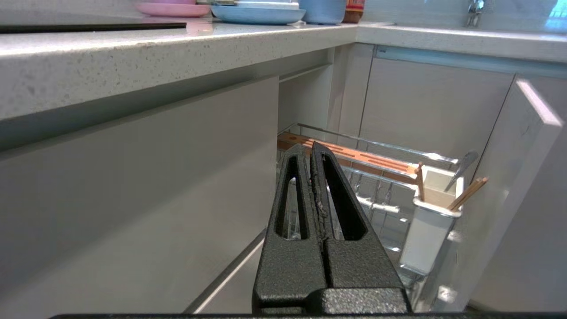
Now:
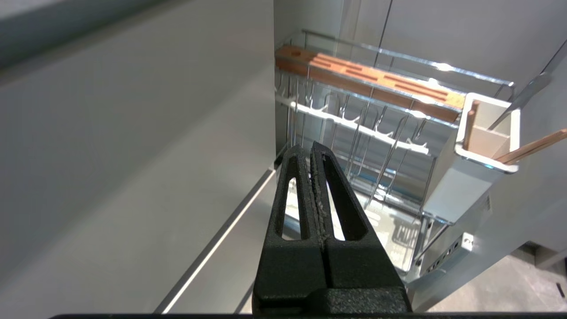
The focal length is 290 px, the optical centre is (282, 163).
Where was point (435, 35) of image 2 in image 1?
[399, 129]
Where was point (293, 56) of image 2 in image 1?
[290, 140]
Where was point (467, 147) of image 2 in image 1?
[423, 199]
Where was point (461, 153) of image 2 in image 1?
[419, 204]
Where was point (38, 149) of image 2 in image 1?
[132, 158]
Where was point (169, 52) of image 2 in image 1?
[211, 116]
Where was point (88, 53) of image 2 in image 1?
[171, 109]
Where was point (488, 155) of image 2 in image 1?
[439, 205]
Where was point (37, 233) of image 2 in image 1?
[113, 217]
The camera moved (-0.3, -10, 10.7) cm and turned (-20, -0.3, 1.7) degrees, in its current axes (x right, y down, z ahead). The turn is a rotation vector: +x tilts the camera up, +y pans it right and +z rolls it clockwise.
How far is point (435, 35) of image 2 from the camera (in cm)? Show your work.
Match in image 1: (399, 129)
Lens distortion: small
Corrected for the turn = (399, 129) rotated by (20, 0.3, -1.7) degrees = (411, 13)
Disparity in x = 411 − 435 = -24 px
Pixels from centre = 411 − 282 = 129 px
Depth = (focal length × move right − pixels from centre × move ahead) ÷ disparity = (290 × (-0.3) − 129 × 10.7) ÷ (-24) = (-87 − 1380.3) ÷ (-24) = -1467.3 ÷ (-24) = 61.1 cm
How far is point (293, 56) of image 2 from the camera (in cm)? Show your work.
Match in image 1: (290, 140)
Lens distortion: small
Corrected for the turn = (290, 140) rotated by (20, 0.3, -1.7) degrees = (290, 30)
Disparity in y = 30 − 56 = -26 px
Pixels from centre = 30 − 163 = -133 px
Depth = (focal length × move down − pixels from centre × move ahead) ÷ disparity = (290 × (-10) − (-133) × 10.7) ÷ (-26) = (-2900 − (-1423.1)) ÷ (-26) = -1476.9 ÷ (-26) = 56.8 cm
